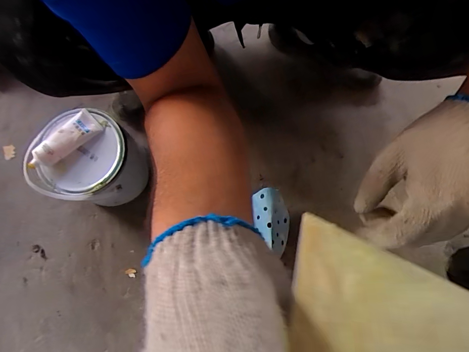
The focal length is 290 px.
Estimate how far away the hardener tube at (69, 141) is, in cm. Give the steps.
Edges: (30, 168), (93, 117)
Real size ≈ 14.4 cm
Apparent size = √((93 - 30)² + (168 - 117)²) = 81 px
Depth = focal length · real size / apparent size = 290 · 14.4 / 81 = 51.6 cm
